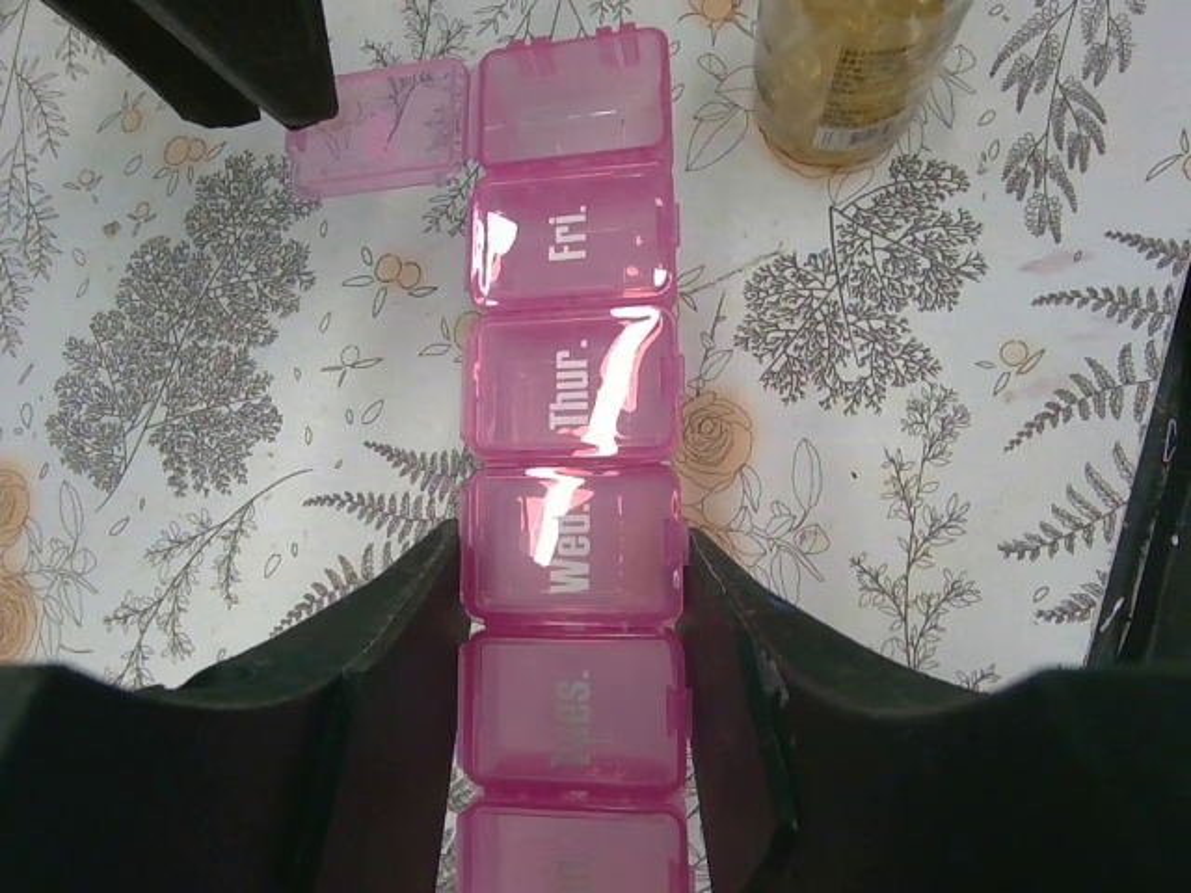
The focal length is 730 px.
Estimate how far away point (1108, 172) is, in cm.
20.8
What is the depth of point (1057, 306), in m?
0.21
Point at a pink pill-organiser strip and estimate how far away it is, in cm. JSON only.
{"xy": [572, 679], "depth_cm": 12.3}
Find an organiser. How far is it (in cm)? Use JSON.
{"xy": [518, 847], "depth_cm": 12.2}
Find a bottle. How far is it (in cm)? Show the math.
Pixel: (845, 69)
Edges: (756, 82), (929, 82)
Span in pixels = 929 − 756 = 173 px
Physical span ≈ 4.5 cm
Depth = focal length × physical span / span in pixels = 730 × 4.5 / 173 = 19.0 cm
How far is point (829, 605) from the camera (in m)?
0.21
